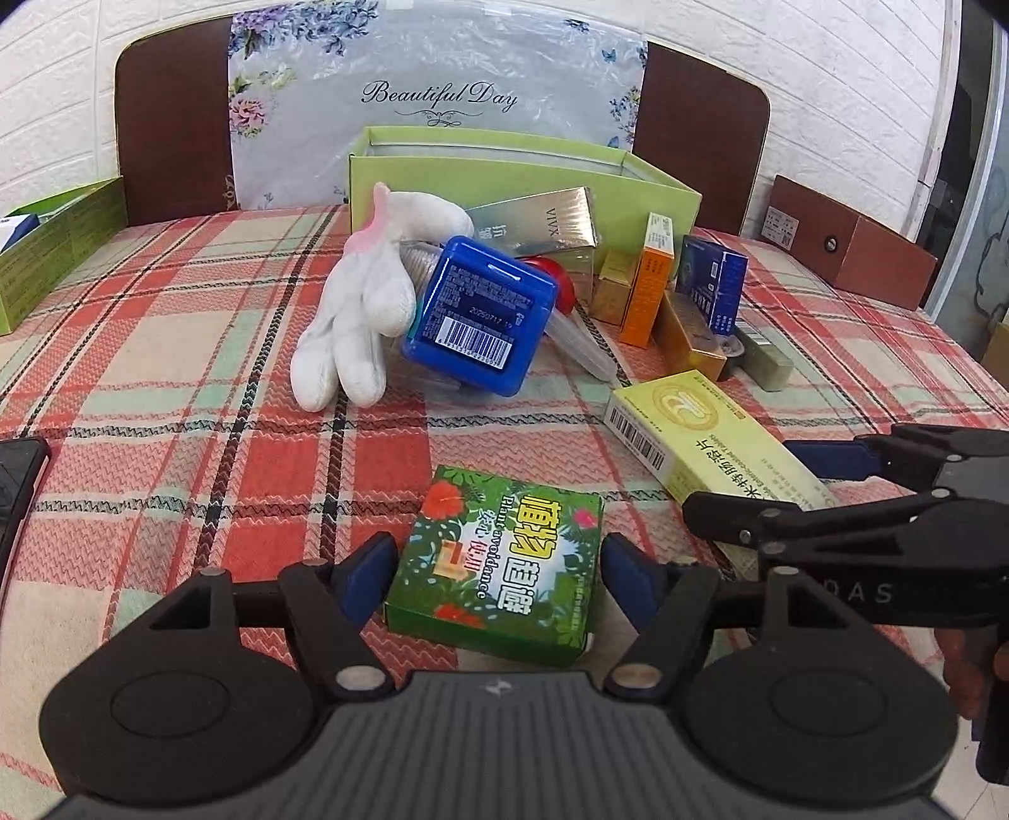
toward the brown box at pixel (845, 243), the camera-relative depth direction for the white glove: farther
The brown box at pixel (845, 243) is the target; the vertical direction the small green floral box at pixel (499, 562) needs to travel in the image is up.
The horizontal direction the brown box at pixel (845, 243) must move in the image to reach the white glove is left.
Moving the small green floral box at pixel (499, 562) over to the brown box at pixel (845, 243) requires a horizontal shift in the frame to the right.
Which way the brown box at pixel (845, 243) moves to reach the blue box at pixel (483, 316), left or right in the image: left.
Relative to the brown box at pixel (845, 243), the blue box at pixel (483, 316) in camera depth is closer.
The vertical direction in the picture that takes the white glove to the small green floral box at pixel (499, 562) is down.
